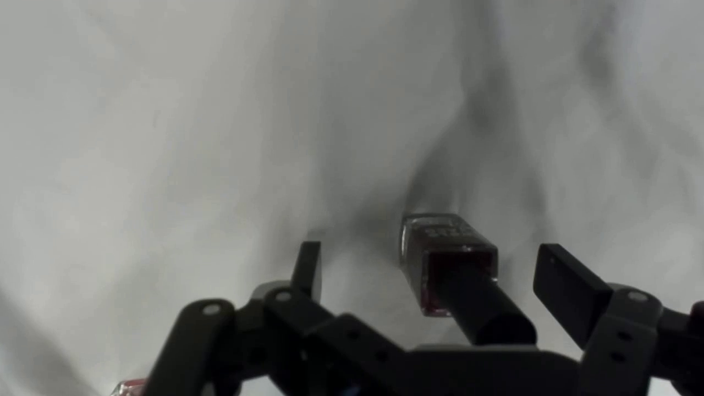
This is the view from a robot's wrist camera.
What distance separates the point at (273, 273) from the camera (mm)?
about 183 mm
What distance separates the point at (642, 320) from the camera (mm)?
about 104 mm
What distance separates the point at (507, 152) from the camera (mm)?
about 177 mm
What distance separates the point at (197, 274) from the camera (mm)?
about 181 mm
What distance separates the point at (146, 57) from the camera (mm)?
about 159 mm
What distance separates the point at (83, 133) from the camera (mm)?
about 164 mm
